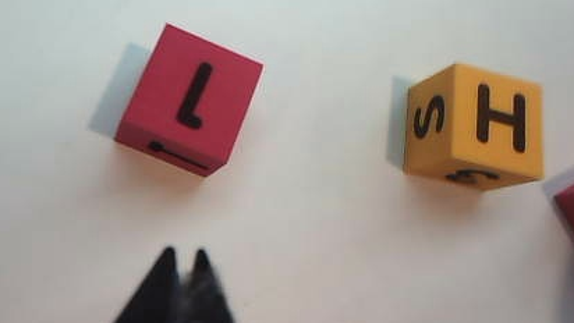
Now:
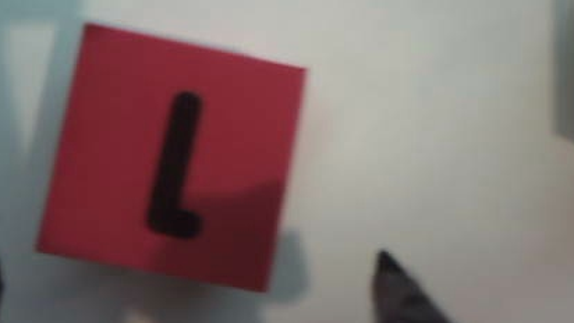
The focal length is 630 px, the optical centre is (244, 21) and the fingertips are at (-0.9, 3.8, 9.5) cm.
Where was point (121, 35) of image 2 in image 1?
[182, 32]
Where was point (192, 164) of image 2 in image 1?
[203, 96]
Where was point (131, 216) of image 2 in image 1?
[170, 114]
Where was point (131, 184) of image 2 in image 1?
[172, 98]
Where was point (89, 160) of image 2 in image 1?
[155, 84]
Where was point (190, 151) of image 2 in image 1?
[203, 89]
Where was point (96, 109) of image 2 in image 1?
[163, 61]
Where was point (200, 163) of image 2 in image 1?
[206, 96]
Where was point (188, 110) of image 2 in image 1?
[206, 71]
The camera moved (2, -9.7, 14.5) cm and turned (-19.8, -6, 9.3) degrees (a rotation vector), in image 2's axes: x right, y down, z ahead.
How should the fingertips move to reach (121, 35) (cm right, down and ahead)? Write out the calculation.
Match in image 1: (182, 32)
Lens distortion: small
Corrected for the turn = (182, 32) rotated by (19.8, 6, -9.3) degrees = (231, -187)
Shift in y = -187 - 35 = -222 px
Pixels from centre = -187 - 21 = -208 px
Depth = (focal length · move down - pixels from centre · move ahead) / shift = (630 · (-9.7) - (-208) · 14.5) / (-222) = (-6111 - (-3016)) / (-222) = -3095 / (-222) = 13.9 cm
Right of the camera = (x - centre x) · depth / focal length = (121 - 244) · 13.9 / 630 = -2.7 cm
Down from the camera = (y - centre y) · depth / focal length = (35 - 21) · 13.9 / 630 = 0.3 cm
From the fingertips = (right, down, depth) - fingertips = (-2.7, 0.3, 13.9) - (-0.9, 3.8, 9.5) = (-1.8, -3.5, 4.4) cm
Between the fingers? no
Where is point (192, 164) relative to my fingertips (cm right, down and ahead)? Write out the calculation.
Match in image 1: (203, 96)
Lens distortion: small
Corrected for the turn = (203, 96) rotated by (19.8, 6, -9.3) degrees = (264, -123)
Shift in y = -123 - 164 = -287 px
Pixels from centre = -123 - 21 = -144 px
Depth = (focal length · move down - pixels from centre · move ahead) / shift = (630 · (-9.7) - (-144) · 14.5) / (-287) = (-6111 - (-2088)) / (-287) = -4023 / (-287) = 14.0 cm
Right of the camera = (x - centre x) · depth / focal length = (192 - 244) · 14.0 / 630 = -1.2 cm
Down from the camera = (y - centre y) · depth / focal length = (164 - 21) · 14.0 / 630 = 3.2 cm
From the fingertips = (right, down, depth) - fingertips = (-1.2, 3.2, 14.0) - (-0.9, 3.8, 9.5) = (-0.3, -0.6, 4.5) cm
Between the fingers? no
